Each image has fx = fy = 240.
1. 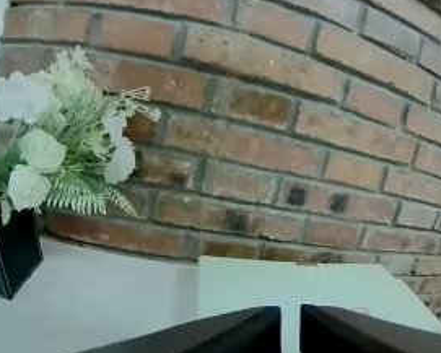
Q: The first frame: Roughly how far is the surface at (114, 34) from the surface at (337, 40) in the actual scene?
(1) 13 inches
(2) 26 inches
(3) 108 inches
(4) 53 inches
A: (1) 13 inches
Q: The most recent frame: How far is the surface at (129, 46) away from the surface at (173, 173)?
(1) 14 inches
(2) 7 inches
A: (2) 7 inches
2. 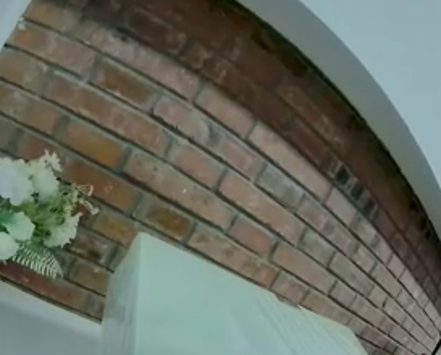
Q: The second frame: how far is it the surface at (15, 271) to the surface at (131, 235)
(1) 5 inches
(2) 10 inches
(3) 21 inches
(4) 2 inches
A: (2) 10 inches
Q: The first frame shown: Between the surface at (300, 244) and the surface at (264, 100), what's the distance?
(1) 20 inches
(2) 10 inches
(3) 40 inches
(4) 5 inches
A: (2) 10 inches
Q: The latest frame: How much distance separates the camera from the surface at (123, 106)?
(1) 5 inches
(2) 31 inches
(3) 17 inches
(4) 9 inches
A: (3) 17 inches
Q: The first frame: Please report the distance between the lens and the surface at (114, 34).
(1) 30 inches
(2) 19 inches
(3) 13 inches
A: (3) 13 inches
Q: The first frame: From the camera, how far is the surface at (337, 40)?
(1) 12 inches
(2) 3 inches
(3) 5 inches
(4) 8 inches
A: (1) 12 inches
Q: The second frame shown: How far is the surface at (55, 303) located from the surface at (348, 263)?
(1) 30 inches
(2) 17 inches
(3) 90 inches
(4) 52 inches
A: (1) 30 inches
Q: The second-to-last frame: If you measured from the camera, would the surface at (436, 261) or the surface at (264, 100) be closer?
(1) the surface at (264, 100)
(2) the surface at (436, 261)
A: (1) the surface at (264, 100)
